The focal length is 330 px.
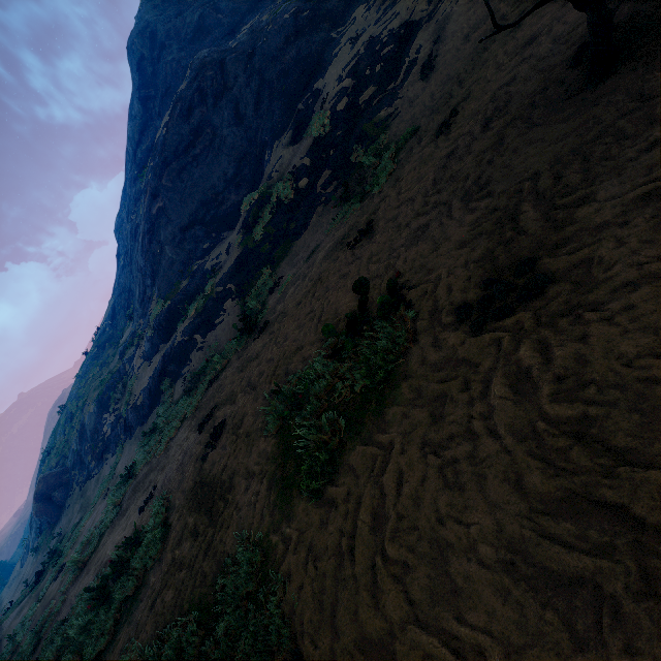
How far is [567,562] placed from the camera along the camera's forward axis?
4.92 ft

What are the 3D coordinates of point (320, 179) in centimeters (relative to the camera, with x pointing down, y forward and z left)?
(-569, 1242, 37)

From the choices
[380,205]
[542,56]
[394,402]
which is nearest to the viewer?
[394,402]

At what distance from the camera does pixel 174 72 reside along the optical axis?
1107 inches

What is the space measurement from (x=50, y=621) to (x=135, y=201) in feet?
105

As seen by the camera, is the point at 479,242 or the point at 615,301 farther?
the point at 479,242

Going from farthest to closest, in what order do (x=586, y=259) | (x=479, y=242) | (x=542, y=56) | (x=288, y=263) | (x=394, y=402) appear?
1. (x=288, y=263)
2. (x=542, y=56)
3. (x=479, y=242)
4. (x=394, y=402)
5. (x=586, y=259)

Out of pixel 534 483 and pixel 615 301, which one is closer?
pixel 534 483

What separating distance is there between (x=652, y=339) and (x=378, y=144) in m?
10.3

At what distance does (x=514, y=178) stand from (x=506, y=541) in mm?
3655

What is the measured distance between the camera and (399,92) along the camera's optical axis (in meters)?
10.4

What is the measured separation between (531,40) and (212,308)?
1372 centimetres

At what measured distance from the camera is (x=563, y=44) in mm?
4719

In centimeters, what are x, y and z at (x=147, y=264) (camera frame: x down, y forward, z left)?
(-444, 2239, 1242)

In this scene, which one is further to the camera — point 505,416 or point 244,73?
point 244,73

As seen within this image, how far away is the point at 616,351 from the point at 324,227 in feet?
32.7

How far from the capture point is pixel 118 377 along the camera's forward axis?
960 inches

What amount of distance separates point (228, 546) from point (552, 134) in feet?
19.6

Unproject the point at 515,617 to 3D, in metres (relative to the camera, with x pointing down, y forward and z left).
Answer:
(1.33, 1.53, -0.86)

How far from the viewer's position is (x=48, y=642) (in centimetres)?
797

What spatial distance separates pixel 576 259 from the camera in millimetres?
2420

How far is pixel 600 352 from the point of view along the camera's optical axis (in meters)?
1.91

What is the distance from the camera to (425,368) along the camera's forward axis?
305 centimetres
